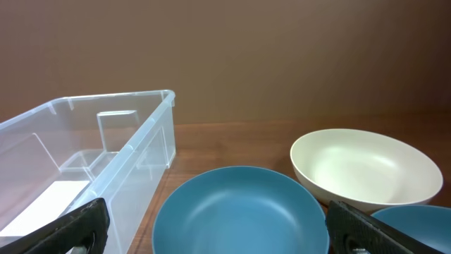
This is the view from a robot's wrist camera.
Compute the distance along the gripper's forward axis from the finger tips to the blue bowl at pixel (240, 211). 18.3 cm
Aligning with the blue bowl at pixel (240, 211). Lateral correction? Vertical correction? 2.4 cm to the right; 18.3 cm down
left or right to line up w/ the white bowl at pixel (361, 168)? Right
